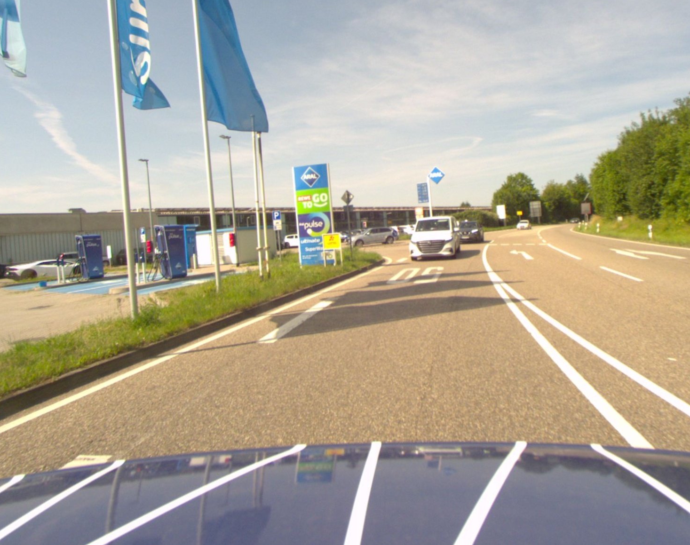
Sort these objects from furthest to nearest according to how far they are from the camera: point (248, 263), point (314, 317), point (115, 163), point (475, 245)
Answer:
point (475, 245) → point (248, 263) → point (314, 317) → point (115, 163)

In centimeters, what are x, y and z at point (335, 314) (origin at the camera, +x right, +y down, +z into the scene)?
(-14, 78, 840)

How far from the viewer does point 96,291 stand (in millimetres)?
18639

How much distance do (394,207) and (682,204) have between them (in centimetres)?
5284

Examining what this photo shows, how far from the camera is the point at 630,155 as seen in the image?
3507cm

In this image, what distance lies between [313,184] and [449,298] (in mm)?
8057

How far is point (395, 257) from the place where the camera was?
21916mm

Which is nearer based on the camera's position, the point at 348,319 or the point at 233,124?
the point at 348,319

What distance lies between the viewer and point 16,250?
34.4 metres

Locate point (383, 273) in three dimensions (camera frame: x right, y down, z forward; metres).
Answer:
(1.39, 0.01, 14.72)

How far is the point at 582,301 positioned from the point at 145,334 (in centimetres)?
783

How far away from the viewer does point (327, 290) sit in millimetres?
11585

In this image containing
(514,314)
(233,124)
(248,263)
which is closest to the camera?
(514,314)

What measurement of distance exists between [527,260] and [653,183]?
24.7 m

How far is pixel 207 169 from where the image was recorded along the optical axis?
9.23m

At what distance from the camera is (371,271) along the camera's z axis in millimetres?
15667

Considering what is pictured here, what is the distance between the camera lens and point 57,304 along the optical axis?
16.1 meters

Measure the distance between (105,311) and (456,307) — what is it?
10305 millimetres

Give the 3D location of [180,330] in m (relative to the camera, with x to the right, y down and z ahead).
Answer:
(-2.42, 0.84, 6.76)

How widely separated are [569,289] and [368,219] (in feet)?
196

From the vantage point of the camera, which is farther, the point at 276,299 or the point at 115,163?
the point at 276,299

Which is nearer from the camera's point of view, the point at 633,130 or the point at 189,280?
the point at 189,280

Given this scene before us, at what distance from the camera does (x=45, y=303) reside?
54.2ft
